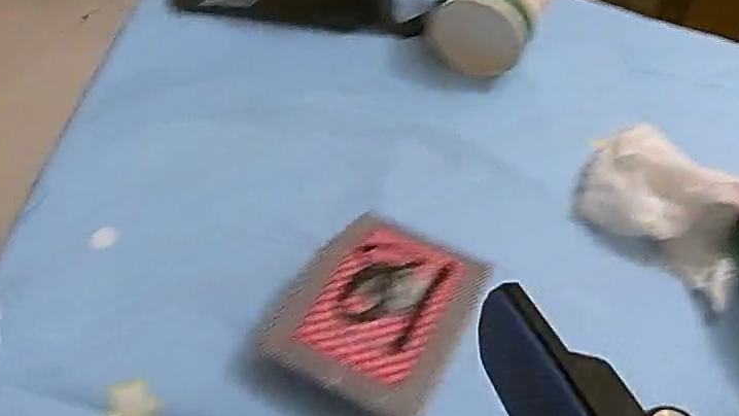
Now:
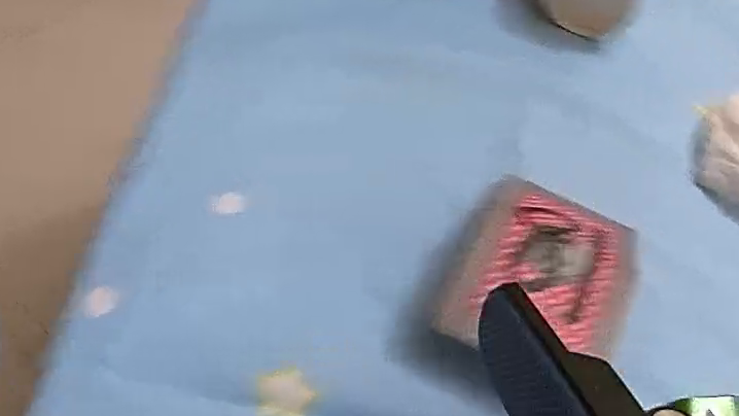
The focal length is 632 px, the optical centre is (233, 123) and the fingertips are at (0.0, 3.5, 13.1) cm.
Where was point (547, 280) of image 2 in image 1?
[377, 312]
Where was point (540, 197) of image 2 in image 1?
[390, 234]
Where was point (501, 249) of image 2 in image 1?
[333, 283]
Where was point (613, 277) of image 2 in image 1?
[448, 310]
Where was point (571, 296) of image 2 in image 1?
[399, 327]
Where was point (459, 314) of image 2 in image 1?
[286, 342]
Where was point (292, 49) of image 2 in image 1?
[181, 99]
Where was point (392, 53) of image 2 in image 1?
[275, 99]
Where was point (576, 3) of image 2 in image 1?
[465, 44]
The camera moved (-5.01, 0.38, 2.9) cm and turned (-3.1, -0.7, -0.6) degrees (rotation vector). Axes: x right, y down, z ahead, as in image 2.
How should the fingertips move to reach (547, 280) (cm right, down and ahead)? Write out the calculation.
Same point in image 1: (377, 312)
Lens distortion: too large to triangulate
Depth by eye ≈ 17.8 cm
Right of the camera ≈ 9.9 cm
Down from the camera ≈ 5.0 cm
From the fingertips = (right, down, depth) - fingertips = (9.9, 5.0, 17.8) - (0.0, 3.5, 13.1) = (9.9, 1.5, 4.7) cm
Would closing now pinch that exact spot? no
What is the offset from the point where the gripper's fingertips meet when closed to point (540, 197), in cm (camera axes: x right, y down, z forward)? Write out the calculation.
Same point in image 1: (390, 234)
Lens distortion: too large to triangulate
Depth by eye ≈ 21.3 cm
Right of the camera ≈ 11.3 cm
Down from the camera ≈ 2.7 cm
From the fingertips = (right, down, depth) - fingertips = (11.3, 2.7, 21.3) - (0.0, 3.5, 13.1) = (11.3, -0.8, 8.2) cm
Would closing now pinch that exact spot? no
